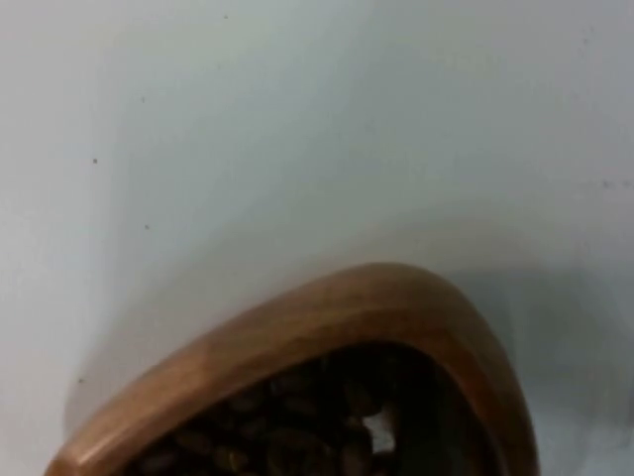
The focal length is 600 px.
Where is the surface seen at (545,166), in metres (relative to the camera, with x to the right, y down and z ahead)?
(0.044, -0.017, 0.117)

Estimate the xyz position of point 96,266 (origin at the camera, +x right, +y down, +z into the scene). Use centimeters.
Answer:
(-4.6, 0.2, 12.7)

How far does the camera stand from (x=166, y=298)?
12.8 centimetres

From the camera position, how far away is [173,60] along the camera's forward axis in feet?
0.382

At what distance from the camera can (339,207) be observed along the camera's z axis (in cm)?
12.1

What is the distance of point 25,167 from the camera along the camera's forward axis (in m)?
0.123

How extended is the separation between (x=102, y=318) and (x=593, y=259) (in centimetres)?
10.2

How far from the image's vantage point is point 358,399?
0.119 meters

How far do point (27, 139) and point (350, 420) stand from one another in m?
0.085

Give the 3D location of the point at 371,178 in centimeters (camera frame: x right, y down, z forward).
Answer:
(1.1, -1.5, 12.0)

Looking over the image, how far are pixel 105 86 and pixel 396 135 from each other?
57 mm

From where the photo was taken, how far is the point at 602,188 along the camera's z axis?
118mm

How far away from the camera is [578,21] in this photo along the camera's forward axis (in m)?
0.111

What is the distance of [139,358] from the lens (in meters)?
0.132

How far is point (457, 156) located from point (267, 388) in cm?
5.8

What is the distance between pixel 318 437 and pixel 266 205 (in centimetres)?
4.7

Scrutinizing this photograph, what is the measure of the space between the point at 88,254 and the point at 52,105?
3.0 centimetres

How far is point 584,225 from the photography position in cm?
12.0
